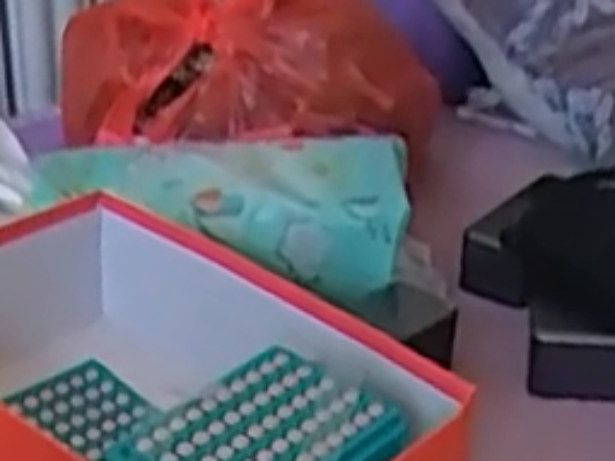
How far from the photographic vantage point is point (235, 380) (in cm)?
71.2

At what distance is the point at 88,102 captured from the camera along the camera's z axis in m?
1.081

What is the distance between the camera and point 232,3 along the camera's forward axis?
3.441 ft

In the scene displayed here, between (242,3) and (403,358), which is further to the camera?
(242,3)

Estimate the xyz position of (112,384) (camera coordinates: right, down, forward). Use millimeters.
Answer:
(-120, 95, 839)

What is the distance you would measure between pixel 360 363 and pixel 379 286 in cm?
14.4

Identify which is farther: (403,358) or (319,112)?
(319,112)

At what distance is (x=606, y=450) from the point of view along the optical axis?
841mm

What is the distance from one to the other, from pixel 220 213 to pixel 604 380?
264 millimetres

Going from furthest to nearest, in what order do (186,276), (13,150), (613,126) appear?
(613,126) → (13,150) → (186,276)

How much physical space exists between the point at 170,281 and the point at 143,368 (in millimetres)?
61

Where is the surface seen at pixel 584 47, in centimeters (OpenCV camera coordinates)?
(22.6, -14.9, 114.1)

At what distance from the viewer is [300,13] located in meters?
1.036

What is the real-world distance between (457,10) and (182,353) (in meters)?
0.492

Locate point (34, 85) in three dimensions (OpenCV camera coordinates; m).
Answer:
(-0.269, -0.143, 1.347)

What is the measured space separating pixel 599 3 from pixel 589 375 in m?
0.394

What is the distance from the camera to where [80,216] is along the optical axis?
2.844 feet

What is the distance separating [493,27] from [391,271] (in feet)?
1.146

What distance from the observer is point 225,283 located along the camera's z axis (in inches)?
32.40

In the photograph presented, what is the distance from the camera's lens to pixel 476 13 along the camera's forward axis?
1.172 m

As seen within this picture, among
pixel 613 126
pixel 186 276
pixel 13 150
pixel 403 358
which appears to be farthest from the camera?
pixel 613 126

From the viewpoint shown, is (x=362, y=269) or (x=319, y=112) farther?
(x=319, y=112)

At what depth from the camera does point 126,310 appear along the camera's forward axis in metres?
0.868
